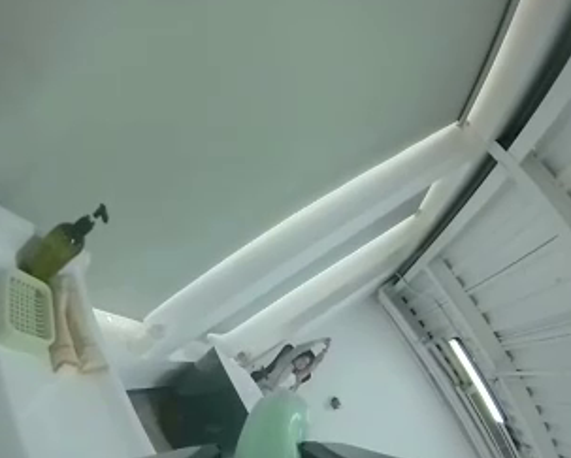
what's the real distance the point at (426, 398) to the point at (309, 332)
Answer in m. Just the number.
1.9
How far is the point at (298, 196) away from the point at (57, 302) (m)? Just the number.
1.0
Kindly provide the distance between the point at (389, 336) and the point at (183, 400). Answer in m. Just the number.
3.1
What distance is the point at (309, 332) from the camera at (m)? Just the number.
3.8
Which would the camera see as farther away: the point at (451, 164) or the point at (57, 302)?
point at (451, 164)
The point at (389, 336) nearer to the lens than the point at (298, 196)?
No
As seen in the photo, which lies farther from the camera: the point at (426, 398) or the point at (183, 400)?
point at (426, 398)
